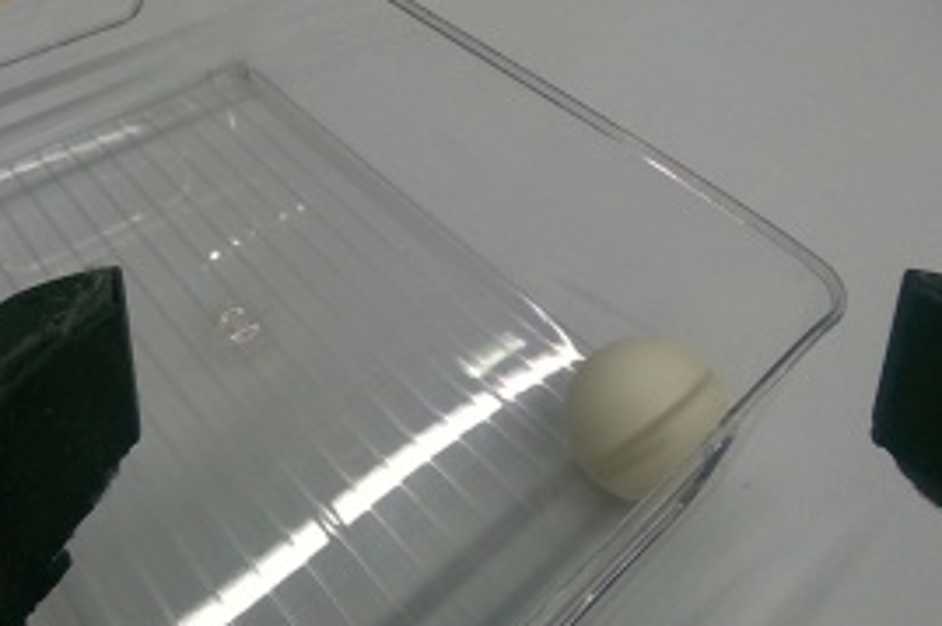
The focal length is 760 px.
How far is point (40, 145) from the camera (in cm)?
30.0
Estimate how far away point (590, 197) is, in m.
0.287
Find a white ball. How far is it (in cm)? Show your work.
Position in the image: (646, 396)
Opposite edges: (581, 465), (692, 353)
Apparent size = √((692 − 581)² + (465 − 353)²) = 158 px
Real size ≈ 3.8 cm
Distance = focal length × real size / apparent size = 760 × 3.8 / 158 = 18.3 cm
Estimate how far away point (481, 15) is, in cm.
37.6
